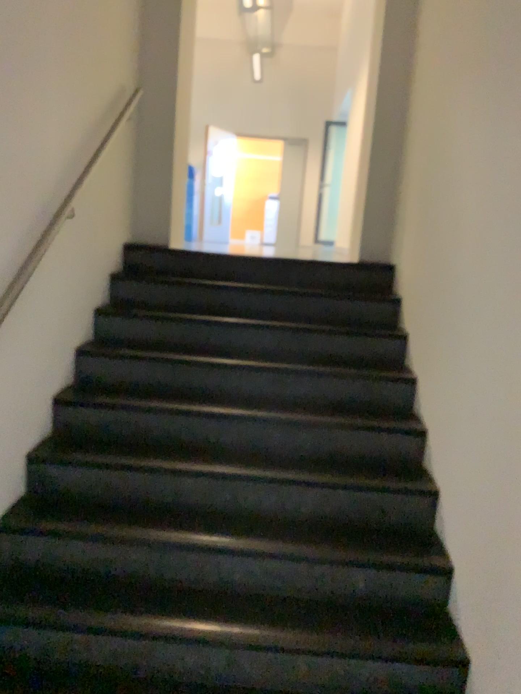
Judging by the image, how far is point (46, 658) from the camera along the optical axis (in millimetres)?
1882

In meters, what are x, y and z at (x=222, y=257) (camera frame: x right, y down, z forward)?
(-0.23, -0.50, 3.59)

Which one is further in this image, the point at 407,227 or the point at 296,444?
the point at 407,227

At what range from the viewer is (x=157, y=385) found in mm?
2799

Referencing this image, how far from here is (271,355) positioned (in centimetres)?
304

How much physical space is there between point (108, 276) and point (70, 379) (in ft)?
2.49

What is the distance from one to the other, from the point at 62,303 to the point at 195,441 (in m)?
0.84

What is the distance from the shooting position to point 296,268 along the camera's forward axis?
3.57 meters

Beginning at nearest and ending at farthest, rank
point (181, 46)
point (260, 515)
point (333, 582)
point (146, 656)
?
point (146, 656) < point (333, 582) < point (260, 515) < point (181, 46)

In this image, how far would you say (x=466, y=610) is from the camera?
6.13 ft

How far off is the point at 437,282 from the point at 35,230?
1.67 m

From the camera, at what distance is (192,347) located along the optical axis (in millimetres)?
3033

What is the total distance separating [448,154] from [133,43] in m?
2.06

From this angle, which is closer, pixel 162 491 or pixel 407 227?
pixel 162 491

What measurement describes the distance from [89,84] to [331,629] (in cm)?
250

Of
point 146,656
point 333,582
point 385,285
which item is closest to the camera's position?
point 146,656

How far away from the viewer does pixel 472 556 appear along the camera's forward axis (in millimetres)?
1875

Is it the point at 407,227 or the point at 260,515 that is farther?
the point at 407,227

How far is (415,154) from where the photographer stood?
3.17 m

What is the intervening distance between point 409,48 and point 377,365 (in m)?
2.01

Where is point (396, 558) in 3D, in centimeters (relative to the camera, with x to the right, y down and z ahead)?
(50, 80, 214)

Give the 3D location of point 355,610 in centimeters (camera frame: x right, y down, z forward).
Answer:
(34, 95, 205)

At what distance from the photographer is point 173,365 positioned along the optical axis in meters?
2.91
